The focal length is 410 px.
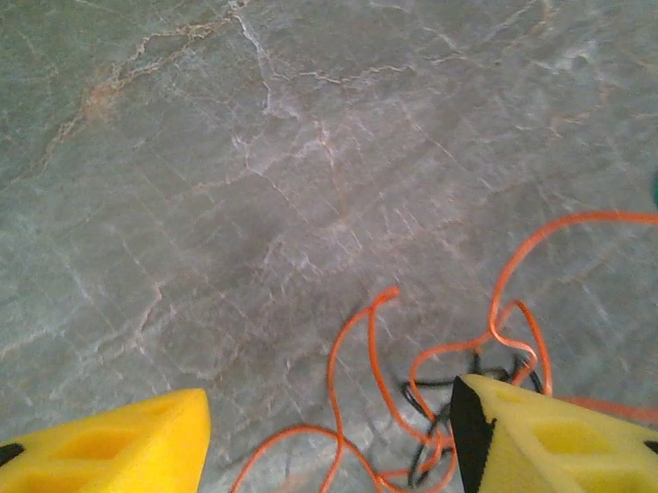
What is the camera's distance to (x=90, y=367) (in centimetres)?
14.9

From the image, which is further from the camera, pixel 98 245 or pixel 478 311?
pixel 478 311

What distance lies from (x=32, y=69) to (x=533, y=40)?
20.5 centimetres

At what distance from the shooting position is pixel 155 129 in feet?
0.497

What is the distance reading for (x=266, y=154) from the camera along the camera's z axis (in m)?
0.160

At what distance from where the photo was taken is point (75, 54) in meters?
0.145

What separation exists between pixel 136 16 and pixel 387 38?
98 millimetres

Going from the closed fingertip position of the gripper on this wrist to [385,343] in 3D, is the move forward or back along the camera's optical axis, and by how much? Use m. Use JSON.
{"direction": "forward", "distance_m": 0.078}

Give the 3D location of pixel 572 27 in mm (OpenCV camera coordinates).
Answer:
(115, -103, 186)

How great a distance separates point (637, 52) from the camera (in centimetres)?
19.4

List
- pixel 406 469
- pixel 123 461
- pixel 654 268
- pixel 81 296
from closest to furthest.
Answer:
pixel 123 461
pixel 81 296
pixel 406 469
pixel 654 268

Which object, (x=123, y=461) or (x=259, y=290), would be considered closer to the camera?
(x=123, y=461)

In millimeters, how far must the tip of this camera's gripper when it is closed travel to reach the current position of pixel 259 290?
75

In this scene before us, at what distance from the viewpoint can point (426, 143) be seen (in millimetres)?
173

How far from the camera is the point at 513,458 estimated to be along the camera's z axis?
6.3 centimetres

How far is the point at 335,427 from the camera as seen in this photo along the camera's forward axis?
6.64 inches

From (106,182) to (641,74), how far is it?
0.246 m

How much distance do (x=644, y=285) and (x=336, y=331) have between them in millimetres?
157

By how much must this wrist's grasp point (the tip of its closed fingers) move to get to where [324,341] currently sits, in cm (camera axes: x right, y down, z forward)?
(-0.1, 0.4, 7.3)

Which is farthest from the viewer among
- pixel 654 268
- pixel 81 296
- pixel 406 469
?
pixel 654 268

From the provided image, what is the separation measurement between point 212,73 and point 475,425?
0.481ft

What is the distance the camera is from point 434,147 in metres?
0.174

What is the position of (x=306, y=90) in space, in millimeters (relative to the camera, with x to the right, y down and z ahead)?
(-7, -63, 162)

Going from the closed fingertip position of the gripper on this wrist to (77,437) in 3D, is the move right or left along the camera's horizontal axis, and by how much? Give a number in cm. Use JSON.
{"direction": "left", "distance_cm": 4.4}

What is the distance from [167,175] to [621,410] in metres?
0.236

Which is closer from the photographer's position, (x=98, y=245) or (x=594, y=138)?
(x=98, y=245)

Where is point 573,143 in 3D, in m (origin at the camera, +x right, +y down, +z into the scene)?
(0.117, -0.049, 0.188)
